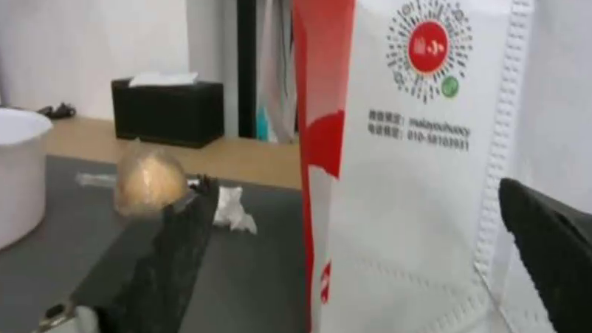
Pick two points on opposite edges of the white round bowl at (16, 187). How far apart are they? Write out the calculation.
True span ≈ 16.2 cm
Edge pixels: (16, 109), (16, 241)
Span in the image = 241 − 109 = 132 px
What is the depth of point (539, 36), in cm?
18.1
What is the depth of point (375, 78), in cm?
21.1
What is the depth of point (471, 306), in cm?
20.1
